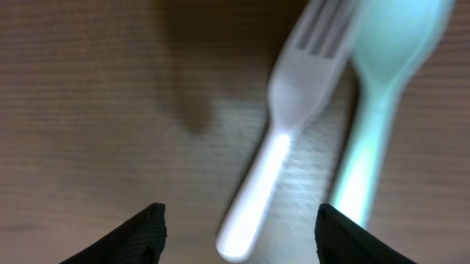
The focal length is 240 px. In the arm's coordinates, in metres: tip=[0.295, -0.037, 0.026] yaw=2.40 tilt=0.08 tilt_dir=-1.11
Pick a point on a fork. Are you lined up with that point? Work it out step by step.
Fork: at (309, 67)
Spot straight below the gripper: (240, 163)
Gap right in the picture ≈ 0.031 m
Gap up in the picture ≈ 0.052 m
Picture right, in the arm's axes = (cos(yaw), sin(yaw)) = (cos(2.40), sin(2.40)) = (-0.737, 0.675)
Picture up, in the arm's axes = (-sin(yaw), cos(yaw)) = (-0.675, -0.737)
Move = gap right · picture right + gap up · picture up = 0.031 · (-0.737, 0.675) + 0.052 · (-0.675, -0.737) = (-0.058, -0.017) m
New position = tip + move = (0.295, -0.037) + (-0.058, -0.017) = (0.237, -0.054) m
Distance to move = √((-0.058)² + (-0.017)²) = 0.060 m
Lined up (within 0.02 m)? 0.060 ≥ 0.02, so no
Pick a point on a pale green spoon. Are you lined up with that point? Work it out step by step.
Pale green spoon: at (405, 23)
Spot straight below the gripper: (240, 163)
Gap right in the picture ≈ 0.066 m
Gap up in the picture ≈ 0.071 m
Picture right, in the arm's axes = (cos(yaw), sin(yaw)) = (cos(2.40), sin(2.40)) = (-0.737, 0.675)
Picture up, in the arm's axes = (-sin(yaw), cos(yaw)) = (-0.675, -0.737)
Move = gap right · picture right + gap up · picture up = 0.066 · (-0.737, 0.675) + 0.071 · (-0.675, -0.737) = (-0.097, -0.008) m
New position = tip + move = (0.295, -0.037) + (-0.097, -0.008) = (0.198, -0.045) m
Distance to move = √((-0.097)² + (-0.008)²) = 0.097 m
Lined up (within 0.02 m)? 0.097 ≥ 0.02, so no
